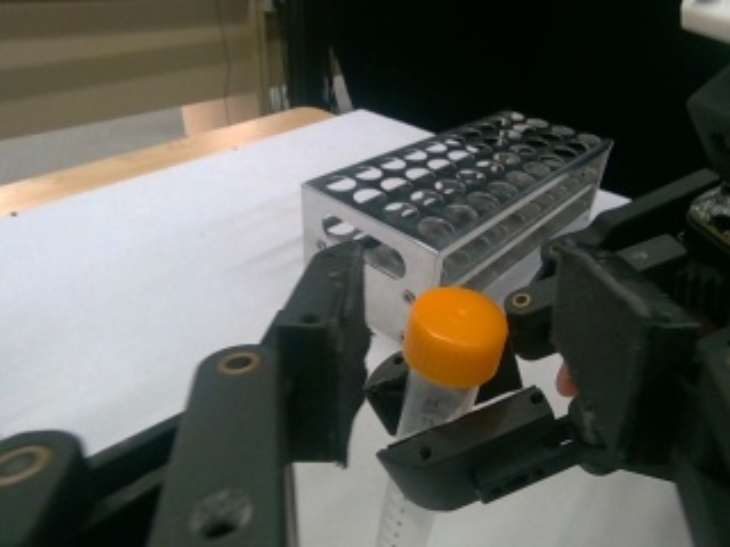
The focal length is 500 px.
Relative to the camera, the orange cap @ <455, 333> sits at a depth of 3.8 inches.
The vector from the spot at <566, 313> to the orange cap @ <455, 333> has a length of 0.9 inches.
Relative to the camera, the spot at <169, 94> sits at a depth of 62.7 inches.
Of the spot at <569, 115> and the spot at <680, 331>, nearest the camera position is the spot at <680, 331>.
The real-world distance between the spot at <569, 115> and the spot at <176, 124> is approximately 75.8 inches.
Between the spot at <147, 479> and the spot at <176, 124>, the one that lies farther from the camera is the spot at <176, 124>.
